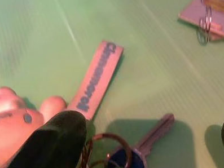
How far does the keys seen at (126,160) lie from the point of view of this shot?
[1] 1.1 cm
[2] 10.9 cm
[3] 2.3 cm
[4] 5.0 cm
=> 2
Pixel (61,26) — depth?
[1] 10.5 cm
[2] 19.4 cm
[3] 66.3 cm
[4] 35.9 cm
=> 2
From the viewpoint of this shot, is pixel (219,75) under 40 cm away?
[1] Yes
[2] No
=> 1
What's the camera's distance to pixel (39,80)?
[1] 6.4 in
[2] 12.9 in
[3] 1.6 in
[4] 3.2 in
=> 1
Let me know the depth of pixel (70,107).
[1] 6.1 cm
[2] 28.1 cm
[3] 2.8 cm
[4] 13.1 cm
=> 4
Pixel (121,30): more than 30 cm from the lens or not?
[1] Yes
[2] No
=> 2
